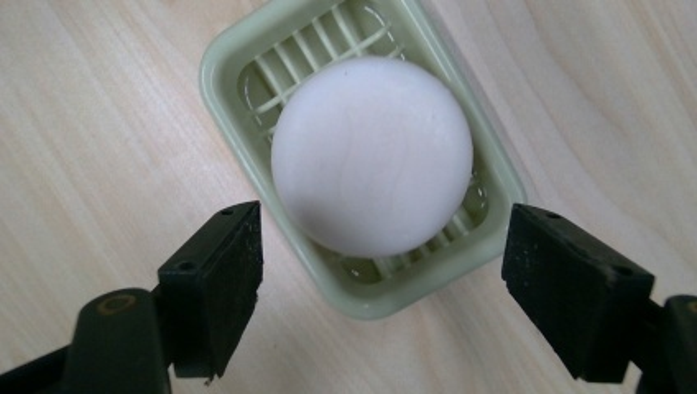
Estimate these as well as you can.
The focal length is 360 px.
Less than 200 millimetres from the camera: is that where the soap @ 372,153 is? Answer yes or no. yes
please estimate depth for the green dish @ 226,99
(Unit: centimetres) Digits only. 13.1
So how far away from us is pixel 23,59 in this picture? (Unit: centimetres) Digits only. 16.6
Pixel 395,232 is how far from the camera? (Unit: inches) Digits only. 4.4
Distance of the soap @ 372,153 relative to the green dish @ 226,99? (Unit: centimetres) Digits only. 6.2
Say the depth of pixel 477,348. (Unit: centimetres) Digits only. 17.0
